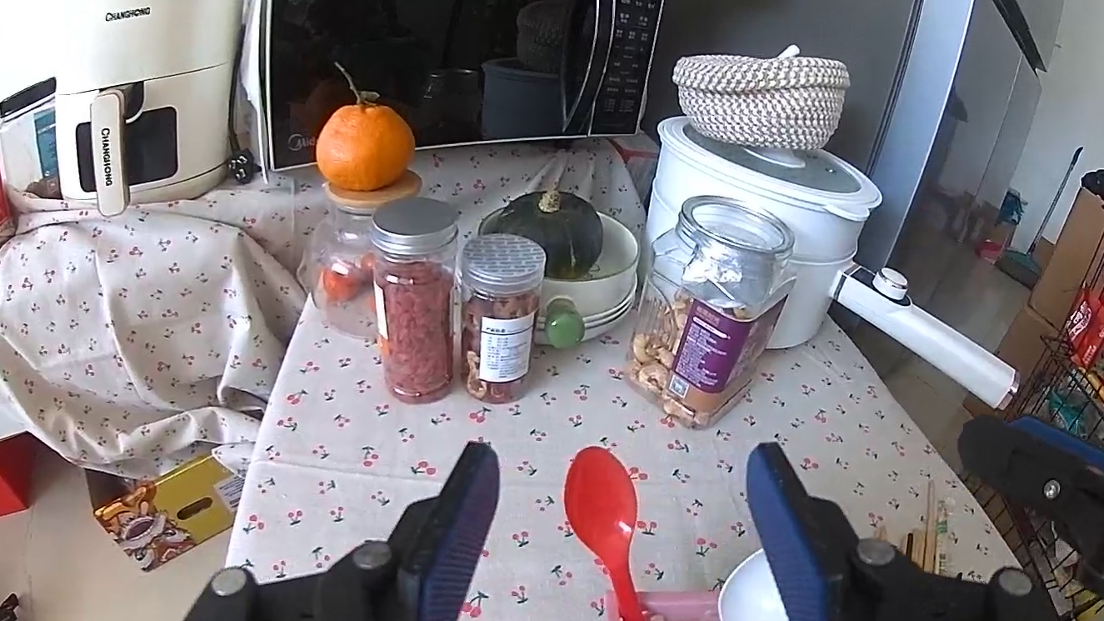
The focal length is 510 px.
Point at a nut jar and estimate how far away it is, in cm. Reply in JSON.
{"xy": [719, 280], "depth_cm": 34.8}
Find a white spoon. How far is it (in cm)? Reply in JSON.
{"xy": [751, 611], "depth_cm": 17.7}
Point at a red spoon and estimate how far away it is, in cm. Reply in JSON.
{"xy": [599, 487], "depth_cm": 17.6}
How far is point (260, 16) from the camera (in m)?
0.313
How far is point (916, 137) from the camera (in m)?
0.509
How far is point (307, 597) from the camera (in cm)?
6.6
